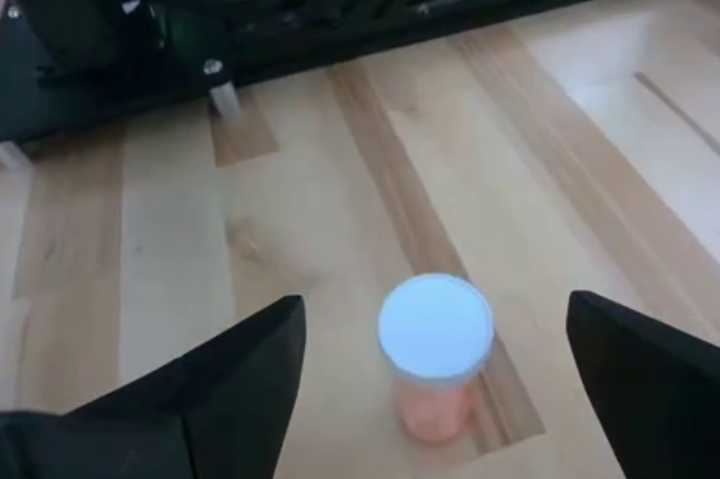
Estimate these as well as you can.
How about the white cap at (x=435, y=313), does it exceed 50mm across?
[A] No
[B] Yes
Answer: [A]
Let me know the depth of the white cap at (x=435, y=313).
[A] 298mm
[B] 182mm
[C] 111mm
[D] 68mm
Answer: [C]
